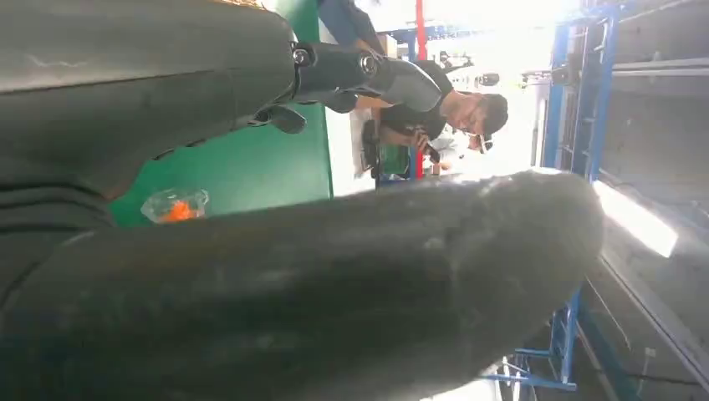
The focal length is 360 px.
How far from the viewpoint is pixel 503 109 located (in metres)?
1.516

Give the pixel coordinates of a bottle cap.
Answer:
(178, 207)

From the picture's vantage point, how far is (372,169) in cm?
144.1

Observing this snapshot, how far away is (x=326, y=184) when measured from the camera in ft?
3.161
